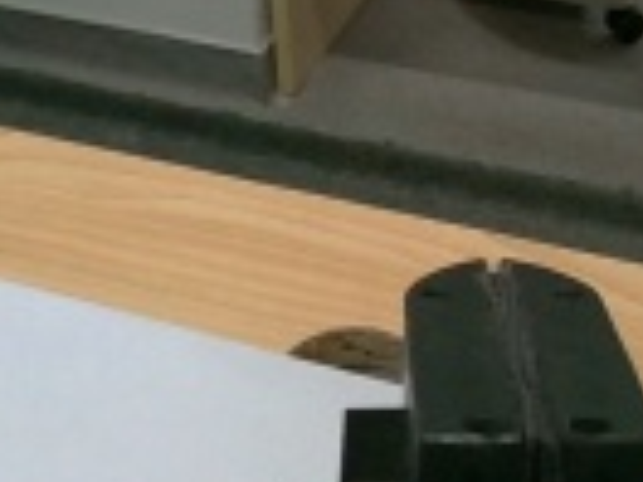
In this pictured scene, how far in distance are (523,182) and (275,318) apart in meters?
1.127

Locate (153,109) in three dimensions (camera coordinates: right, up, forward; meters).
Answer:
(-0.243, 0.192, 1.592)

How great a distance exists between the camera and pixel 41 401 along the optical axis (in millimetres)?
290

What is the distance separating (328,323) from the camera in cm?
34.0

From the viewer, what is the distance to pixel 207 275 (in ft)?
1.184

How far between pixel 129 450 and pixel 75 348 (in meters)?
0.043

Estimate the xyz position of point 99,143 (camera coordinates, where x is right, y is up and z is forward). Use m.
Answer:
(-0.307, 0.135, 1.521)

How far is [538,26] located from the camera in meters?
1.760

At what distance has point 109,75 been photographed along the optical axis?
1.653 meters

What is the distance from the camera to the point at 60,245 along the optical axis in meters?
0.375

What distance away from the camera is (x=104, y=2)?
62.01 inches

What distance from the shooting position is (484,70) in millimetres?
1653

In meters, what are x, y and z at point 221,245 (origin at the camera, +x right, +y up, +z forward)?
(-0.034, -0.002, 0.373)

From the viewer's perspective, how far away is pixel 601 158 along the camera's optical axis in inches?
57.79

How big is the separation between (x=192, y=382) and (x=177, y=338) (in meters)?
0.018
